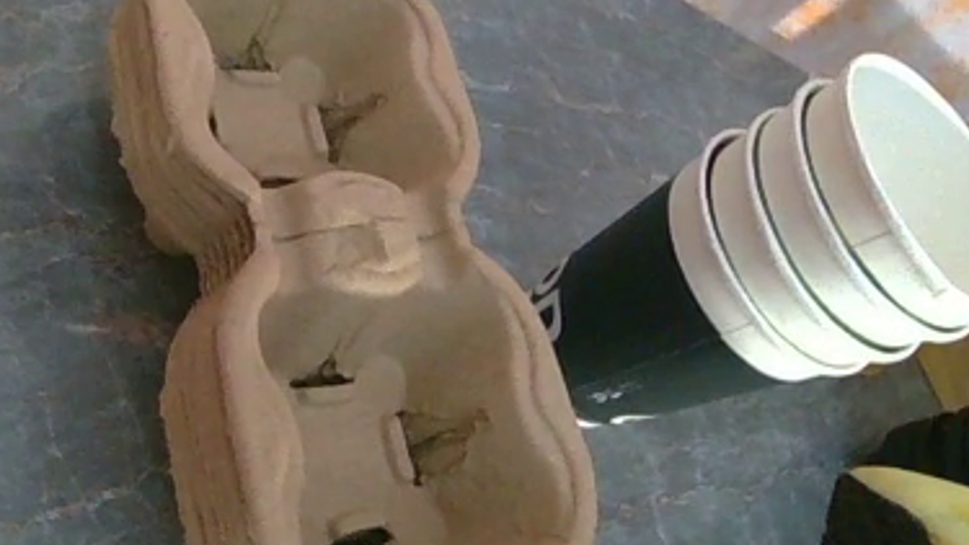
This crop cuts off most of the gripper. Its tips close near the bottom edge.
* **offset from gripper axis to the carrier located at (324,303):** Left by 1.4 cm, down by 8.4 cm.
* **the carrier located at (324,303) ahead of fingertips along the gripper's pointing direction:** 15.8 cm.
